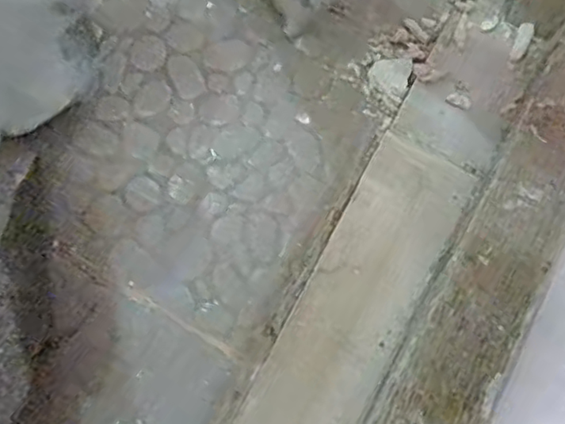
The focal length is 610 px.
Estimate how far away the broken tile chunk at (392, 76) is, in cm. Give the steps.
Edges: (366, 74), (411, 74)
Physical size ≈ 3.9 cm
Size in the image = 411 − 366 = 45 px
Distance from the camera = focal length × physical size / size in the image = 610 × 3.9 / 45 = 52.9 cm
